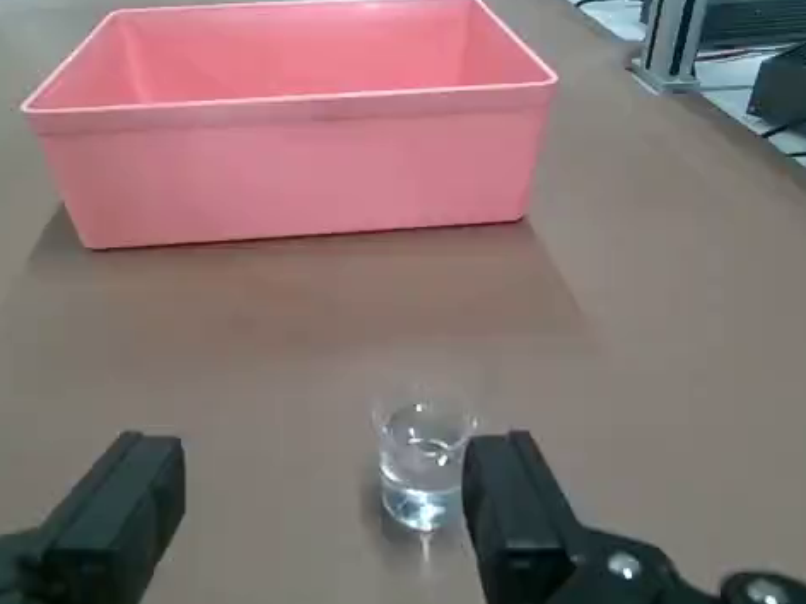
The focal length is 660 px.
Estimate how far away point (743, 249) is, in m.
0.423
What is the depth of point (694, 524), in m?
0.261
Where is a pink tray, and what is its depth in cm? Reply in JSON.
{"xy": [241, 121], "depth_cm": 38.7}
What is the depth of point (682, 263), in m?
0.412
